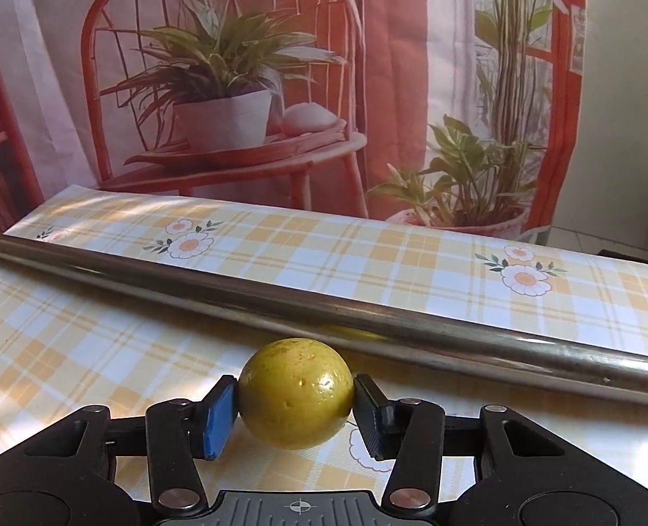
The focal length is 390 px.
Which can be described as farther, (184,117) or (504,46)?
(504,46)

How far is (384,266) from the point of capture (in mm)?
279

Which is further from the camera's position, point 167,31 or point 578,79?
point 578,79

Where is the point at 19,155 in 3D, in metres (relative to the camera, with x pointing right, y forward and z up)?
(-0.461, 0.452, 0.178)

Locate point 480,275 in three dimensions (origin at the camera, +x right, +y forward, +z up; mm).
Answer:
(112, 265, -7)

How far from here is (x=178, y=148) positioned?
54.1 centimetres

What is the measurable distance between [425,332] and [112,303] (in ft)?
0.716

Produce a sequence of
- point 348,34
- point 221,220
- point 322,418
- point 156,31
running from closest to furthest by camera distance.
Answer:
point 322,418 < point 221,220 < point 156,31 < point 348,34

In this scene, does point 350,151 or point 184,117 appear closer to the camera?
point 184,117

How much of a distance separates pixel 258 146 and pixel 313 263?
33.9 centimetres

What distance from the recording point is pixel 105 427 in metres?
0.075

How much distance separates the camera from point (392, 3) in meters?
0.488

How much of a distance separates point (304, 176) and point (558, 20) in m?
0.584

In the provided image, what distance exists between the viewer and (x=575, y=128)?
2.211 ft

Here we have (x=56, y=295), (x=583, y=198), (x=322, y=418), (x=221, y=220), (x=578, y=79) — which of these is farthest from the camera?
(x=583, y=198)

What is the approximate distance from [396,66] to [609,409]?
0.551m

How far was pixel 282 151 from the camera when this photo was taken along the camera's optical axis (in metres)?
0.579

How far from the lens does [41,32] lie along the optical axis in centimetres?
36.9

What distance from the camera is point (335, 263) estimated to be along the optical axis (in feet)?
0.938

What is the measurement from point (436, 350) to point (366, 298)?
73 mm

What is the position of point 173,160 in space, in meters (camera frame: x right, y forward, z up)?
(-0.225, 0.549, 0.158)

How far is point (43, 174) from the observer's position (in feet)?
1.589

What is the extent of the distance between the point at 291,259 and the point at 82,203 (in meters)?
0.317
